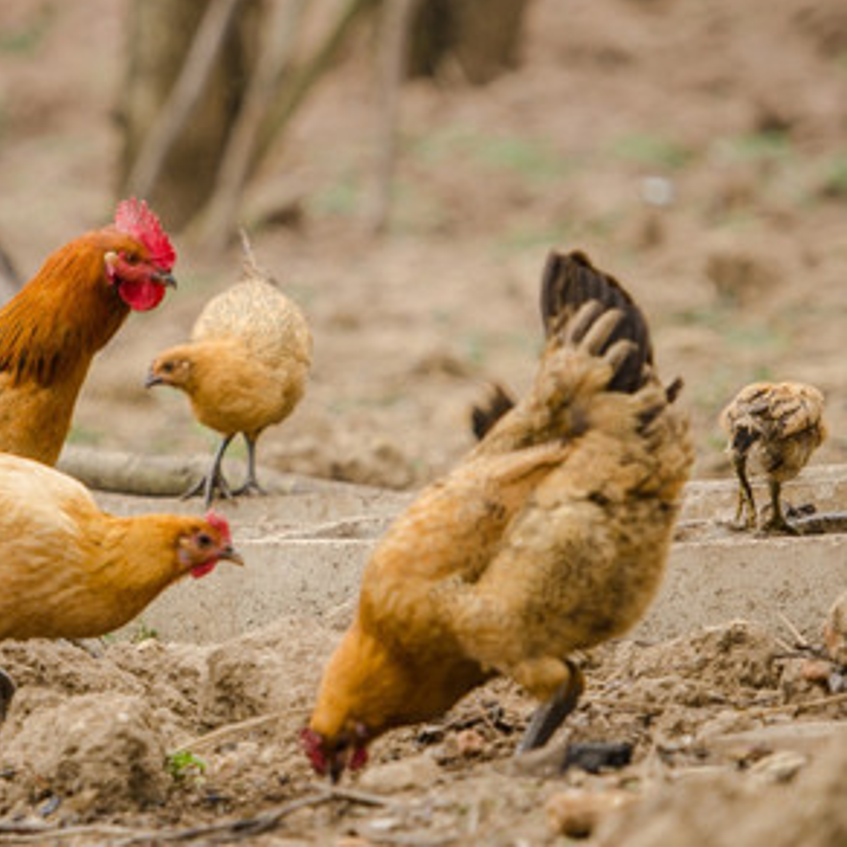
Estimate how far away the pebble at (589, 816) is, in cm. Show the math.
Endpoints: (545, 803), (631, 803)
Real size: about 16.6 cm
Apparent size = 631 - 545 = 86 px
Focal length: about 3600 px
Depth = focal length * real size / apparent size = 3600 * 16.6 / 86 = 694.9 cm
